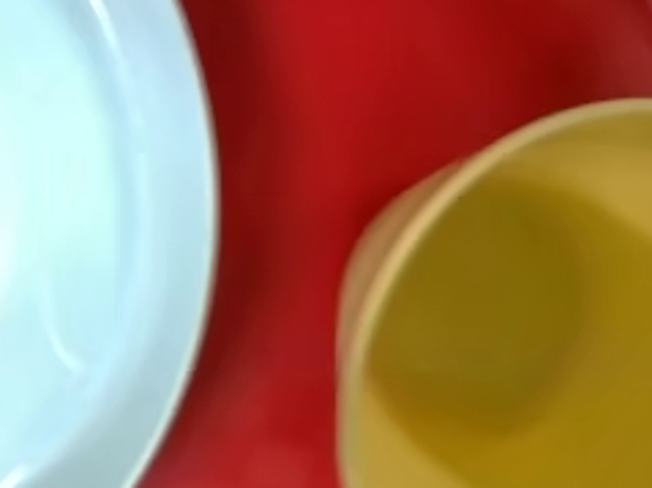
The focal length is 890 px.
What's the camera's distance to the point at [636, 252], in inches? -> 6.1
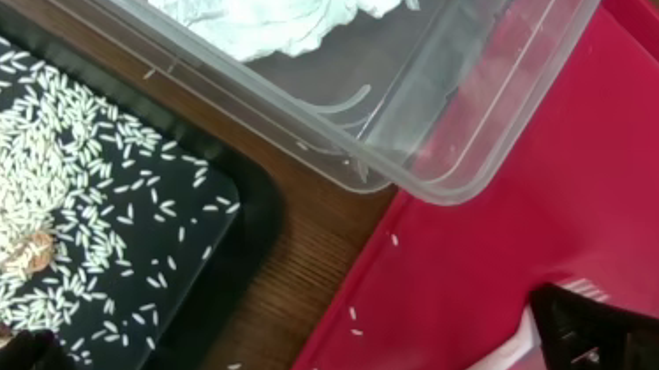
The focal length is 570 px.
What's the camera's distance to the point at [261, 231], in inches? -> 10.8
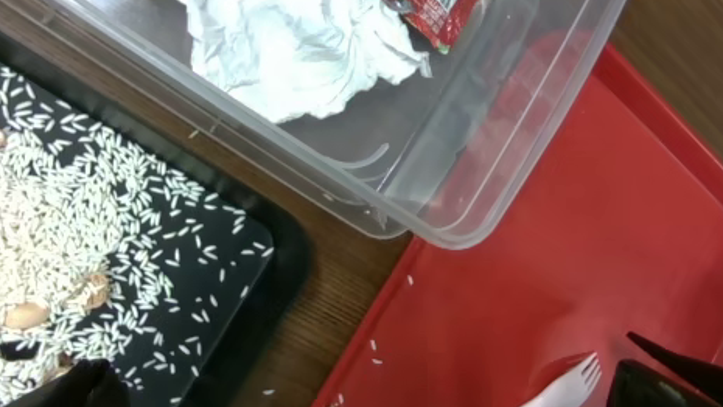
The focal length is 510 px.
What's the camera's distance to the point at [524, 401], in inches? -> 13.0
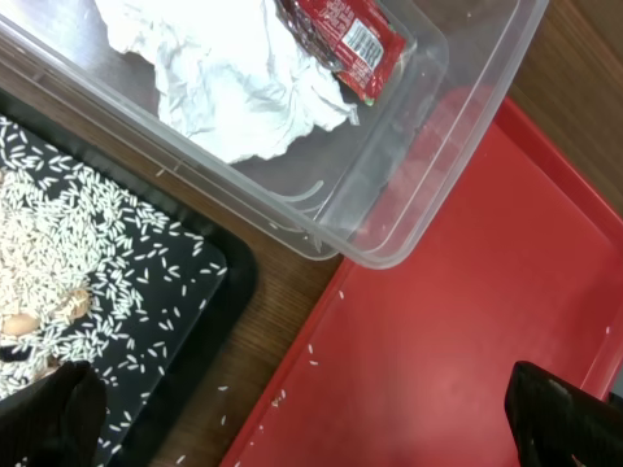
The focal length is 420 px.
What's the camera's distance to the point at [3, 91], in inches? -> 8.3
